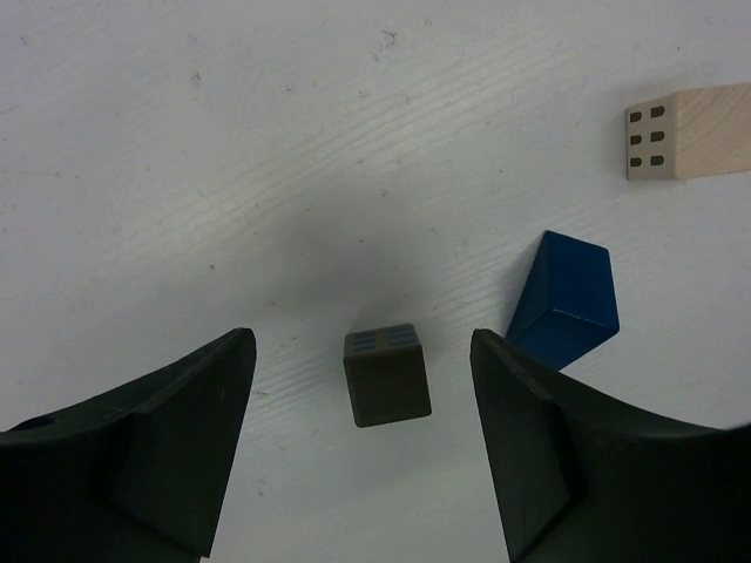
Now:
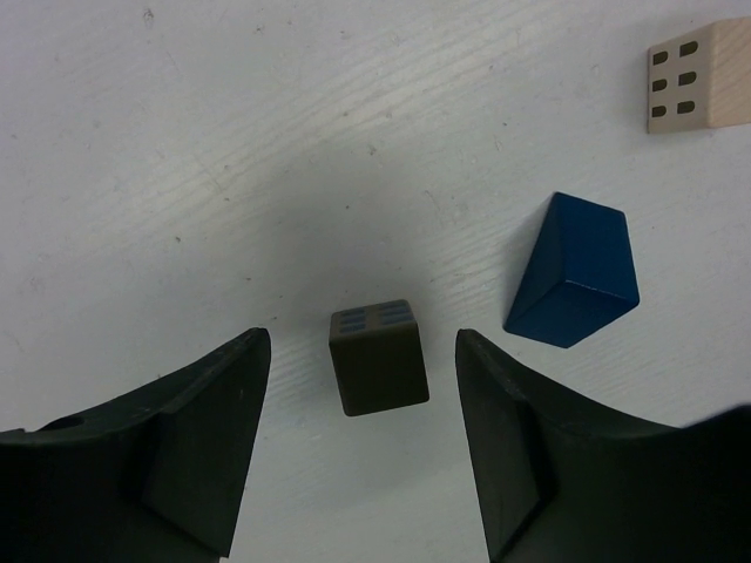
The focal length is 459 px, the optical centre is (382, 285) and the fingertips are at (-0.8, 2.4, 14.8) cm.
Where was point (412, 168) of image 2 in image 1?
[419, 208]
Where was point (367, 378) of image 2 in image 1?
[375, 393]
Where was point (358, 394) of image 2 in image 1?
[368, 408]
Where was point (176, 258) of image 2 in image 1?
[210, 284]
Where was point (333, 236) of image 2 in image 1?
[348, 266]
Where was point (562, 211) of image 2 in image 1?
[552, 247]
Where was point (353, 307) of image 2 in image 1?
[365, 330]
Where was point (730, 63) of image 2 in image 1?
[691, 126]
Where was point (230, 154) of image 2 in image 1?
[260, 194]
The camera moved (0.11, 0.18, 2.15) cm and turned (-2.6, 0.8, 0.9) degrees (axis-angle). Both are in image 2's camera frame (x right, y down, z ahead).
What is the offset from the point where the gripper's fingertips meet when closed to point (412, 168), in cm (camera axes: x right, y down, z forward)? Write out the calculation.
In image 1: (419, 208)
Lens distortion: small
Corrected for the turn = (419, 208) rotated by (2.6, -0.8, -0.9) degrees = (411, 186)
Shift in y = 186 − 168 = 18 px
Pixels from centre = 186 − 285 = -99 px
Depth = (focal length × move down − pixels from centre × move ahead) / shift = (459 × 0.18 − (-99) × 2.15) / 18 = (82.62 − (-212.85)) / 18 = 295.47 / 18 = 16.4 cm
Right of the camera = (x − centre x) × depth / focal length = (412 − 382) × 16.4 / 459 = 1.1 cm
Down from the camera = (y − centre y) × depth / focal length = (168 − 285) × 16.4 / 459 = -4.2 cm
Offset = (right, down, depth) − fingertips = (1.1, -4.2, 16.4) − (-0.8, 2.4, 14.8) = (1.9, -6.6, 1.6) cm
Would closing now pinch that exact spot? no
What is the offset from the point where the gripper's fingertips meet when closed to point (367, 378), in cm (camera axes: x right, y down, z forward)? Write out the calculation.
In image 1: (375, 393)
Lens distortion: small
Corrected for the turn = (375, 393) rotated by (2.6, -0.8, -0.9) degrees = (370, 371)
Shift in y = 371 − 378 = -7 px, too small to triangulate
Estimated depth ≈ 15.1 cm
Right of the camera = (x − centre x) × depth / focal length = (367 − 382) × 15.1 / 459 = -0.5 cm
Down from the camera = (y − centre y) × depth / focal length = (378 − 285) × 15.1 / 459 = 3.1 cm
Offset = (right, down, depth) − fingertips = (-0.5, 3.1, 15.1) − (-0.8, 2.4, 14.8) = (0.3, 0.7, 0.3) cm
Would closing now pinch that exact spot? yes
